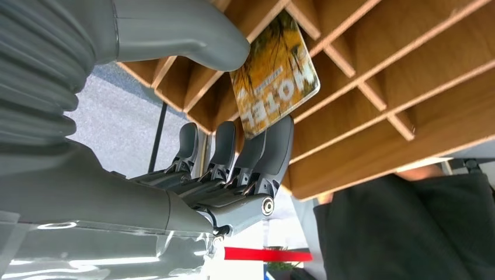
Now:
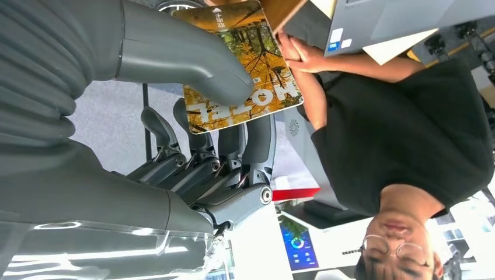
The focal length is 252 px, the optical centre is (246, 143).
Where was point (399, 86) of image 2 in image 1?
[413, 186]
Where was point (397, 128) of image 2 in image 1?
[403, 231]
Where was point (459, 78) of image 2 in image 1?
[477, 197]
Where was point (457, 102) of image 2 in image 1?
[472, 222]
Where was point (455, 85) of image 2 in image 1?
[472, 203]
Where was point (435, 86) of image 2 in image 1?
[450, 197]
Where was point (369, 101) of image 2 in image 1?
[379, 192]
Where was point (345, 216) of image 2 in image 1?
out of view
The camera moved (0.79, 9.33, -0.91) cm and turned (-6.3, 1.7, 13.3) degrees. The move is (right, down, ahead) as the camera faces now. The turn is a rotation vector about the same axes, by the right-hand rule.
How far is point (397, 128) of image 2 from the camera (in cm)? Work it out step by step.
Match in image 1: (403, 231)
Lens distortion: small
Without the rotation = (403, 231) rotated by (6.3, -1.7, -13.3) degrees = (401, 164)
Disparity in y = 164 - 128 = 36 px
Pixels from centre = 164 - 143 = 21 px
Depth = (focal length · move down - pixels from centre · move ahead) / disparity = (252 · 9.33 - 21 · (-0.91)) / 36 = (2351.16 - (-19.11)) / 36 = 2370.27 / 36 = 65.8 cm
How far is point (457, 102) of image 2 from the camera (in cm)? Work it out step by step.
Match in image 1: (472, 222)
Lens distortion: small
Without the rotation = (472, 222) rotated by (6.3, -1.7, -13.3) degrees = (464, 141)
Disparity in y = 141 - 102 = 39 px
Pixels from centre = 141 - 143 = -2 px
Depth = (focal length · move down - pixels from centre · move ahead) / disparity = (252 · 9.33 - (-2) · (-0.91)) / 39 = (2351.16 - 1.82) / 39 = 2349.34 / 39 = 60.2 cm
